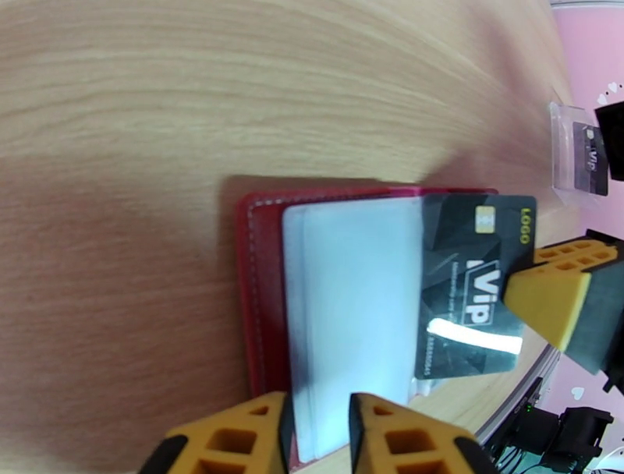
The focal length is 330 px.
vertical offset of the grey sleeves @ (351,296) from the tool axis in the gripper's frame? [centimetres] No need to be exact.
Go 2 cm up.
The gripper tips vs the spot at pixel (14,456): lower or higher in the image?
In the image, the gripper tips appear higher than the spot at pixel (14,456).
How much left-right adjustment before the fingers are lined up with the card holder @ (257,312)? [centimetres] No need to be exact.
I'd say 2 cm left.
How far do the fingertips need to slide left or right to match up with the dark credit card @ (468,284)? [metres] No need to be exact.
Maybe 0.06 m right.
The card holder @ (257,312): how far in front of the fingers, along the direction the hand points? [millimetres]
12 mm in the pointing direction.
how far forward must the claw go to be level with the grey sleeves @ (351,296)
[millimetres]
The grey sleeves @ (351,296): 27 mm.
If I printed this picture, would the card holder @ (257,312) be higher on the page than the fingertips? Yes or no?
Yes.
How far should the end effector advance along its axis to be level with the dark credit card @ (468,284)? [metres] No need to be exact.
I'd say 0.05 m.
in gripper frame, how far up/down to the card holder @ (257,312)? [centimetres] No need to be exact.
It's 3 cm up in the gripper's frame.
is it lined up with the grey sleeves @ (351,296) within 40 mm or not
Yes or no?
Yes
